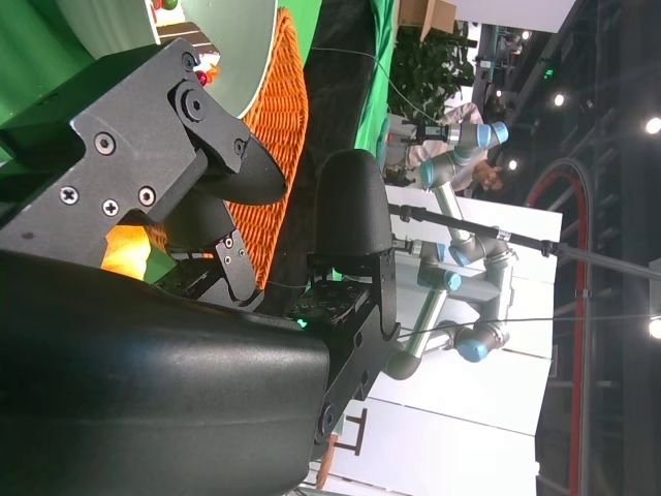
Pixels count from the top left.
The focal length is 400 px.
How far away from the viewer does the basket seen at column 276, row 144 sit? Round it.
Approx. 52 cm.

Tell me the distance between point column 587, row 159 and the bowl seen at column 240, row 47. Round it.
Approx. 488 cm.

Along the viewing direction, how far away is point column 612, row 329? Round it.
Approx. 346 cm.

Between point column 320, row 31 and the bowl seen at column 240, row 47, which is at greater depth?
Point column 320, row 31.

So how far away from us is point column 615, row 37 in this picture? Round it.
Approx. 397 cm.

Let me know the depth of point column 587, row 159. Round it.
Approx. 426 cm.

